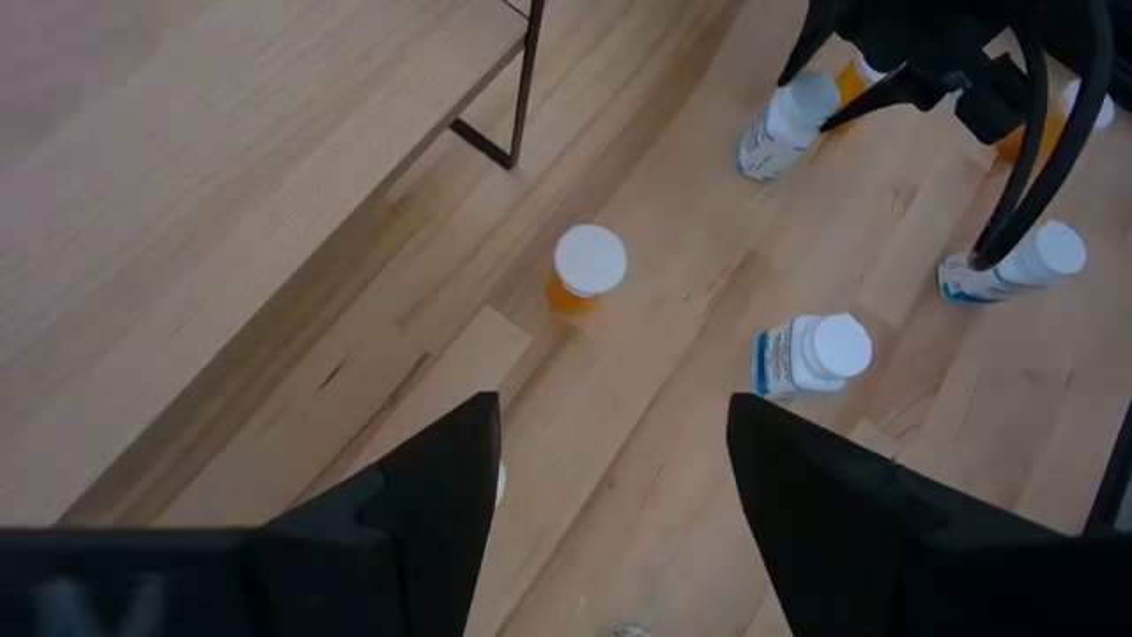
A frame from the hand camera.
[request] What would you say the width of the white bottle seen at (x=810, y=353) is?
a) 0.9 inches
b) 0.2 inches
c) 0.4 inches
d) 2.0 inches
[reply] d
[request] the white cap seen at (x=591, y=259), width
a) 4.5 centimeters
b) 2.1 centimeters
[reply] a
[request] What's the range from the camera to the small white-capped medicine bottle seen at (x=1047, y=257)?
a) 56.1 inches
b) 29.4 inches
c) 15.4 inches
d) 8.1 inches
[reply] c
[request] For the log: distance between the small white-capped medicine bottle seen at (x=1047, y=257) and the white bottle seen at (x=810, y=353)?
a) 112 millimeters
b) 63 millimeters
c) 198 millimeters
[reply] c
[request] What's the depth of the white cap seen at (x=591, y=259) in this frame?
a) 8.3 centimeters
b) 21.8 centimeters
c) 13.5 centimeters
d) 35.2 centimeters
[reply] d
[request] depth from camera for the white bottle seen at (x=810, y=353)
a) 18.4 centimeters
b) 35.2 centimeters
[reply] b
